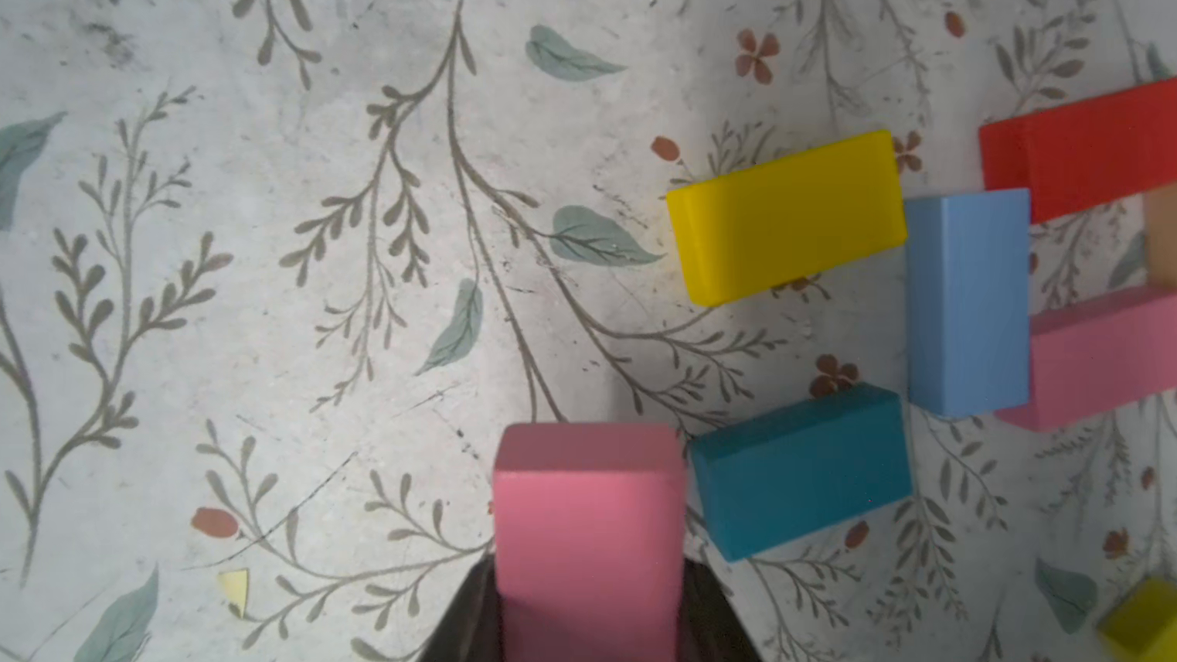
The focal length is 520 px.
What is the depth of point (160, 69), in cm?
12.0
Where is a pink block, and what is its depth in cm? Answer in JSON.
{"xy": [1110, 347], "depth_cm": 15.9}
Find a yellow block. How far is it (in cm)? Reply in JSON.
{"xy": [797, 215], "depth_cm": 13.6}
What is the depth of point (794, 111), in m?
0.149
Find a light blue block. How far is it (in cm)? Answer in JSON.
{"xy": [967, 231], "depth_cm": 14.6}
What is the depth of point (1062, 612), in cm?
18.4
